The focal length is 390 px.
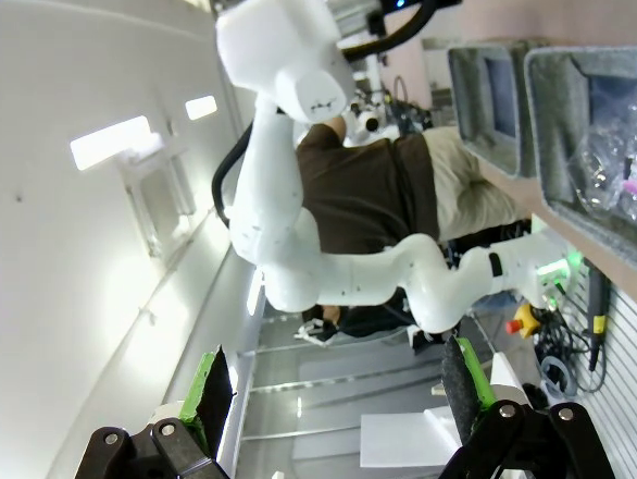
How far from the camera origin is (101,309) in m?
1.910

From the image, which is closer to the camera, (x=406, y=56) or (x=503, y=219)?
(x=503, y=219)

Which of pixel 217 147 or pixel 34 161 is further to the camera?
pixel 217 147

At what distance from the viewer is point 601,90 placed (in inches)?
15.38

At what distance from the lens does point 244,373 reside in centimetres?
378.2

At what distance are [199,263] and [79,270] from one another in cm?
154.1

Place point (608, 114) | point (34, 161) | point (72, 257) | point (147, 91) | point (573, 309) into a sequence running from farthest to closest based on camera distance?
point (147, 91) > point (72, 257) > point (34, 161) > point (573, 309) > point (608, 114)

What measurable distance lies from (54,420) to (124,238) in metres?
1.233

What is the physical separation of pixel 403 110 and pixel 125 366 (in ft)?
7.167

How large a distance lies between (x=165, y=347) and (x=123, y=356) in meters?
0.474

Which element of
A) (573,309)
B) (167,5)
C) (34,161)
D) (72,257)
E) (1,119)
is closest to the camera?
(573,309)

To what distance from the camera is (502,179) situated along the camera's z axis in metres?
0.815

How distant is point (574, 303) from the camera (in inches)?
30.30

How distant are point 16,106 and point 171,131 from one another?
6.298ft

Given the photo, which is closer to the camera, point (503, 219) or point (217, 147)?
point (503, 219)

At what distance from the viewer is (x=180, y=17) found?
403.5cm

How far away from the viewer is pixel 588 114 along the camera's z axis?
1.419 feet

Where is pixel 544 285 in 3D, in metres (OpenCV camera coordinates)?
(0.526, 0.104, 0.823)

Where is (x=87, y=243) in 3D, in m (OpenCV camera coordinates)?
(-1.247, 0.014, 1.910)

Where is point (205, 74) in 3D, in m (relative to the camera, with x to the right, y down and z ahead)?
(-1.430, -2.114, 4.678)

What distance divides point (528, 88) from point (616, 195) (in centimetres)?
18.0

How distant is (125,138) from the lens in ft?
8.201

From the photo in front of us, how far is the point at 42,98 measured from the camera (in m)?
1.653
